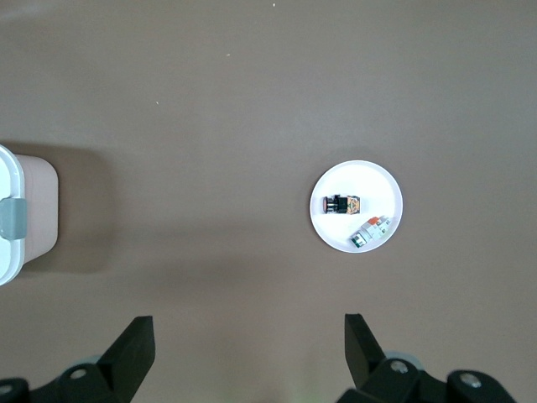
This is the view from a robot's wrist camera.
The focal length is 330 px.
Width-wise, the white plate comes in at 18 centimetres.
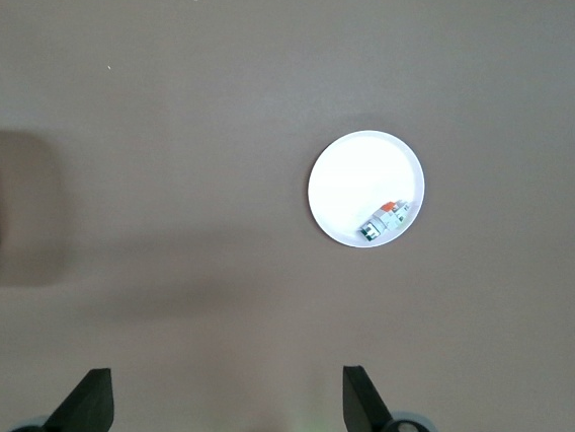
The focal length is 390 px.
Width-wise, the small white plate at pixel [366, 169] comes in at 18 centimetres.
